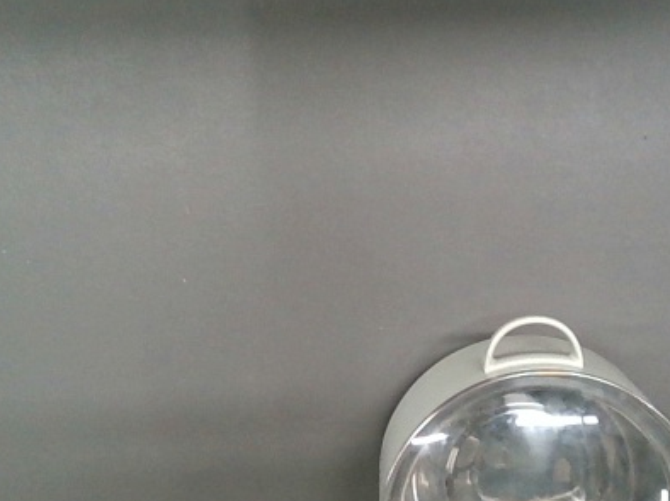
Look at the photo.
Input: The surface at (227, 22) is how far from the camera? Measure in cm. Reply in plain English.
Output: The range from the camera to the surface at (227, 22) is 58.6 cm.
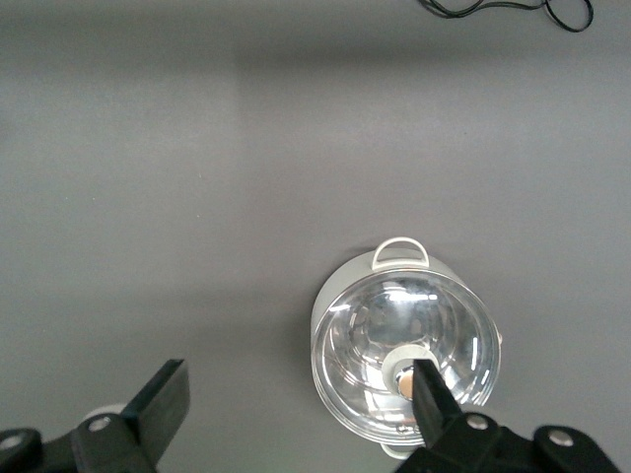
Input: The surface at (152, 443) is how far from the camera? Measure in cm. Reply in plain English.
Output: The range from the camera to the surface at (152, 443) is 12.1 cm.
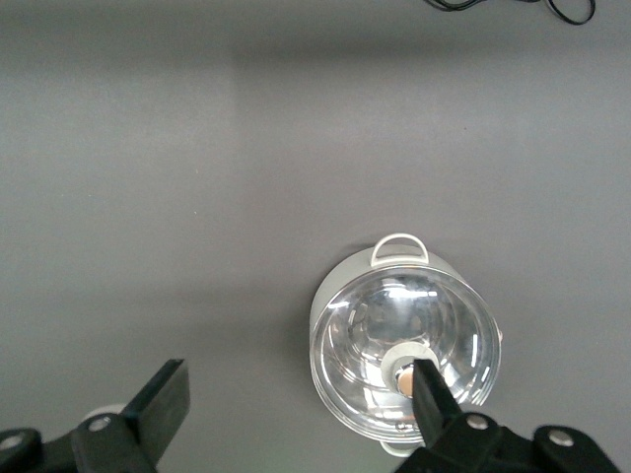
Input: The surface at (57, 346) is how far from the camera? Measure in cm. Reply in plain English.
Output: The range from the camera to the surface at (57, 346) is 61.5 cm.
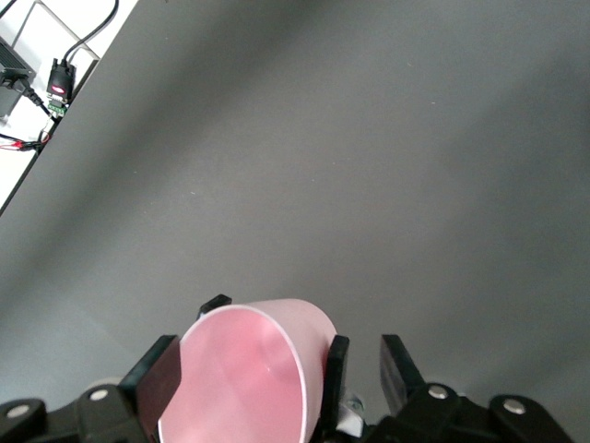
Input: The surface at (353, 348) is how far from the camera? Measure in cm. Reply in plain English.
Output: The range from the camera to the surface at (353, 348) is 65.0 cm.
